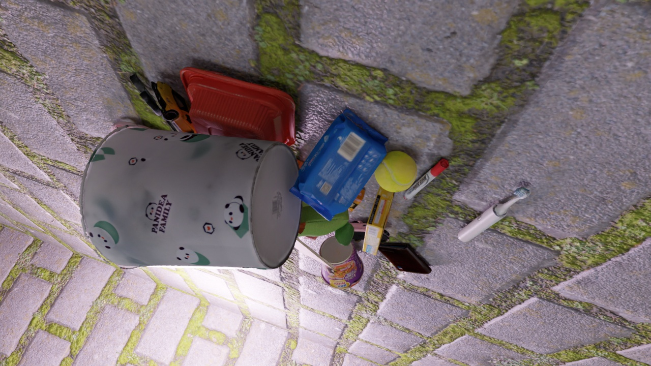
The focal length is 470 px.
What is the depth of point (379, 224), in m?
0.871
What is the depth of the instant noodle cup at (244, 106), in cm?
75.6
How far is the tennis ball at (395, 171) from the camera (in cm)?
73.4
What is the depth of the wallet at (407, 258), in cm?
110.1
